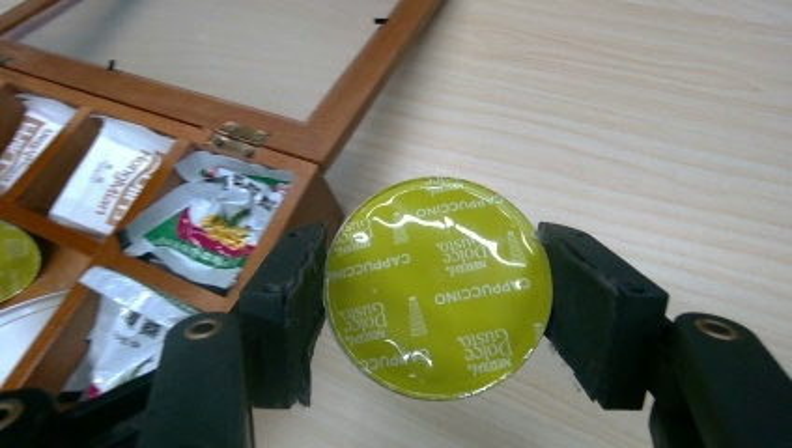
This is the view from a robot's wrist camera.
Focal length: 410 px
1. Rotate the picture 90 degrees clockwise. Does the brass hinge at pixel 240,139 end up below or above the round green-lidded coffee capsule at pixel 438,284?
Above
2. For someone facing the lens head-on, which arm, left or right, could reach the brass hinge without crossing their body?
Right
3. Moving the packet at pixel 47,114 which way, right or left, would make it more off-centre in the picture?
Left
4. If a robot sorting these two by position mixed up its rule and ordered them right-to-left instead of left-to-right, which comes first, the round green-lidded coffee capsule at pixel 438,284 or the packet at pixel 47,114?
The round green-lidded coffee capsule
